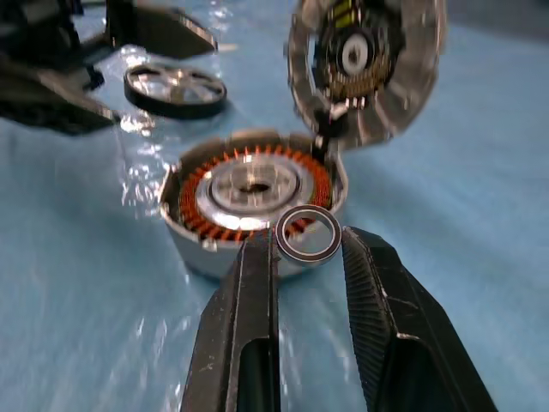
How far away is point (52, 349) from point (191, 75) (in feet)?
0.776

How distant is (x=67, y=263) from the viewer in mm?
190

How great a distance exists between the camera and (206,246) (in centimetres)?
14.4

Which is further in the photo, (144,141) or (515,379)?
(144,141)

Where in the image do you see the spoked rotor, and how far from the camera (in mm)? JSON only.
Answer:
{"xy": [177, 88], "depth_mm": 279}

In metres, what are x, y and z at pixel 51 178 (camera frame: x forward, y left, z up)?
(0.252, 0.164, 0.022)

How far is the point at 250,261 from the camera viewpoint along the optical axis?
0.078 meters

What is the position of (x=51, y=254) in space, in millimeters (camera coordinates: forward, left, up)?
(195, 126, -27)

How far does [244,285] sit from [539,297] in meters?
0.153

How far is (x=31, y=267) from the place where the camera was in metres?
0.190

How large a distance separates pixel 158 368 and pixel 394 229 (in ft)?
0.454

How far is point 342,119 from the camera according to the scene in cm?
17.0

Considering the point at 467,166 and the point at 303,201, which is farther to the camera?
the point at 467,166

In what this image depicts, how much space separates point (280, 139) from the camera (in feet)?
0.647

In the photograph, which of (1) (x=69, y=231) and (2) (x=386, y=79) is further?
(1) (x=69, y=231)

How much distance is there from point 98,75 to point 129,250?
4.16 inches

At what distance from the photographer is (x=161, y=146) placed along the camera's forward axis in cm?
27.4

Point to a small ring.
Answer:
[309,260]

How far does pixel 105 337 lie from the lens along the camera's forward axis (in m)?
0.156
